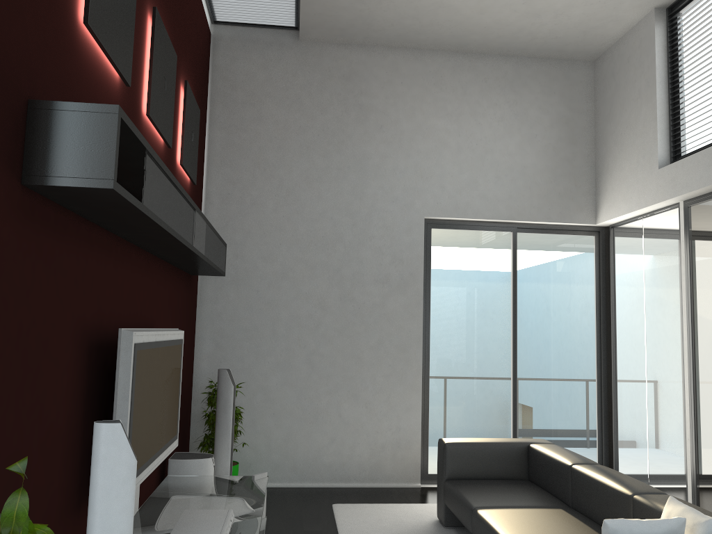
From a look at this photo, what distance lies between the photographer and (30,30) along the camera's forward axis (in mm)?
2129

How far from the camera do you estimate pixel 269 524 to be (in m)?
4.79

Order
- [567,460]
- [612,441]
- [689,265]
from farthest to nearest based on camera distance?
[612,441]
[689,265]
[567,460]

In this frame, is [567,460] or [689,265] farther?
[689,265]

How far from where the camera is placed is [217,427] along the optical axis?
5082mm

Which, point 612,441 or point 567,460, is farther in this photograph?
point 612,441

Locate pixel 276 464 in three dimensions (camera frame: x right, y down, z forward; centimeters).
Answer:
(-77, 191, 596)

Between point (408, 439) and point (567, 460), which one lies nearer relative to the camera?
point (567, 460)

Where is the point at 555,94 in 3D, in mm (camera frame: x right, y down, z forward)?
(2146, -1861, 6641)

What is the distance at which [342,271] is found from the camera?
621cm

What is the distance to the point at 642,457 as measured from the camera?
581 centimetres

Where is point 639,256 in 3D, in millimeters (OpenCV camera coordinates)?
(2753, -105, 5991)

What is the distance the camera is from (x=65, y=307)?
8.36 feet

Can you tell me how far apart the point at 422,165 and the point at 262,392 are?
281 centimetres

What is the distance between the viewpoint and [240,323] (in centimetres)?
606

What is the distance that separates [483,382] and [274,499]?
2.38m

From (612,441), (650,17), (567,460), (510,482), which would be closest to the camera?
(567,460)

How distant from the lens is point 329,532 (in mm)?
4644

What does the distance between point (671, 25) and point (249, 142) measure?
408cm

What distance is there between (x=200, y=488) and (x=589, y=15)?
527 centimetres

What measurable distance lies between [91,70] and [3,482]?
1749 millimetres

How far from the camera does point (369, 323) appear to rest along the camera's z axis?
619 centimetres

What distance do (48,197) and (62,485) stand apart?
1.22 m
